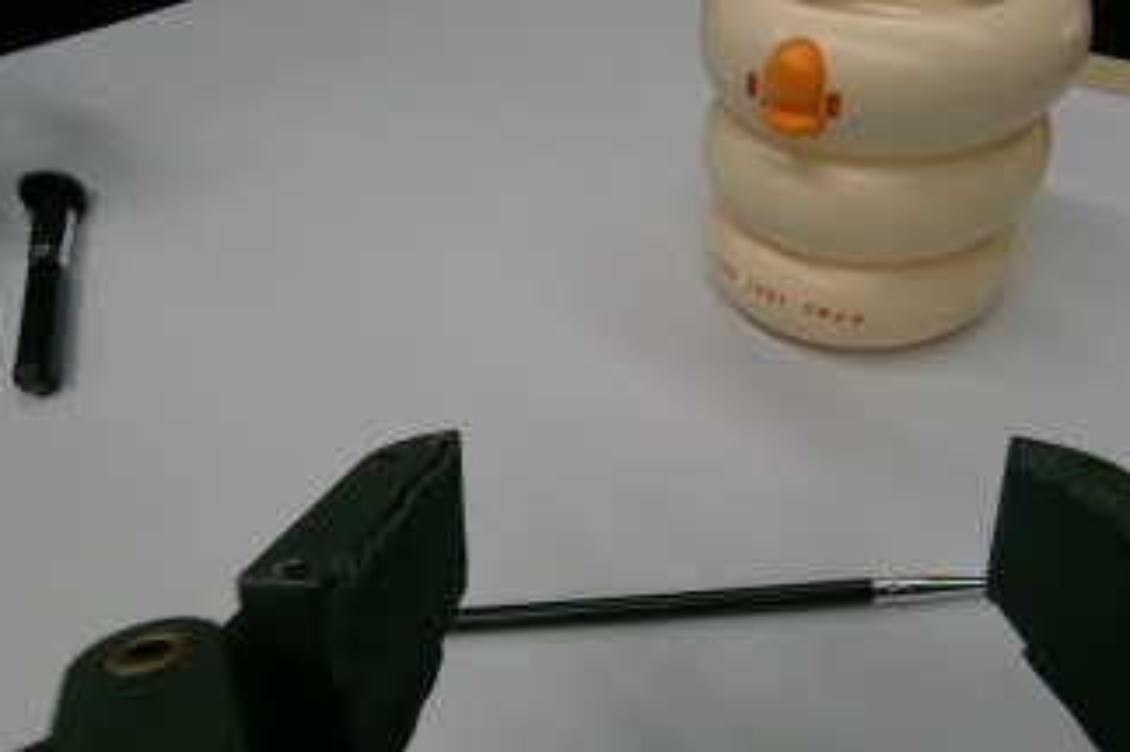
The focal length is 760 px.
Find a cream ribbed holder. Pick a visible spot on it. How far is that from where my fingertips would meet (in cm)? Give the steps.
Where the fingertips would meet: at (713, 464), depth ~ 11.2 cm
Cream ribbed holder: at (879, 120), depth ~ 18.1 cm
Forward = object depth - fingertip depth = 18.1 - 11.2 = 6.9 cm
Right of the fingertips ~ 4.5 cm
Down from the fingertips ~ -7.8 cm
Straight-line distance = sqrt(forward**2 + right**2 + down**2) = sqrt(6.9**2 + 4.5**2 + (-7.8)**2) = 11.3 cm
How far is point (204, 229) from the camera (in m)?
0.324
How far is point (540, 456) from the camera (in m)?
0.220
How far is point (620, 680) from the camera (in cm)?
17.1
